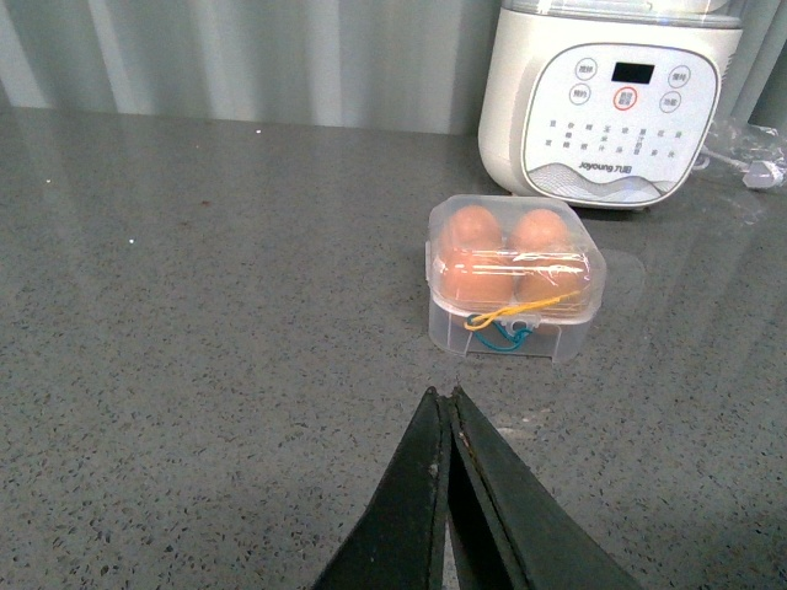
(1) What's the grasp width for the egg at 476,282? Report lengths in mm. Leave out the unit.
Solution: 40
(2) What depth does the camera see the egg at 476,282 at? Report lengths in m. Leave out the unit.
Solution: 0.272
